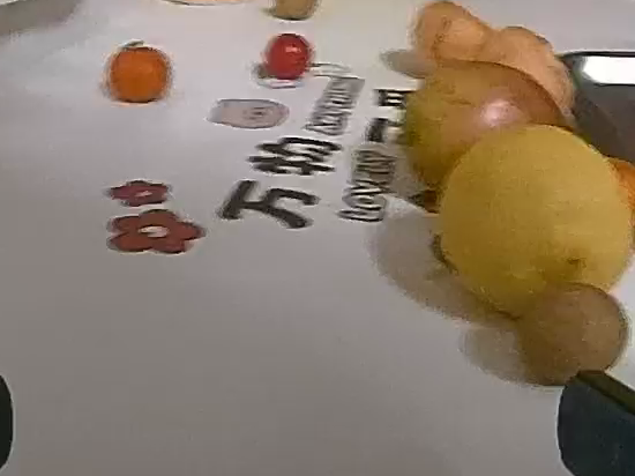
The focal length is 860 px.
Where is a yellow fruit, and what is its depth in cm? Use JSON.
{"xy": [530, 209], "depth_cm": 22.0}
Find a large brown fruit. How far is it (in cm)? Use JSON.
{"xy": [465, 101], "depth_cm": 29.4}
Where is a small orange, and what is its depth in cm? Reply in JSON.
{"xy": [139, 74], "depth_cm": 39.0}
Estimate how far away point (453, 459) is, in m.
0.19
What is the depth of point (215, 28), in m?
0.53
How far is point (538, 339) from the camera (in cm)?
20.3
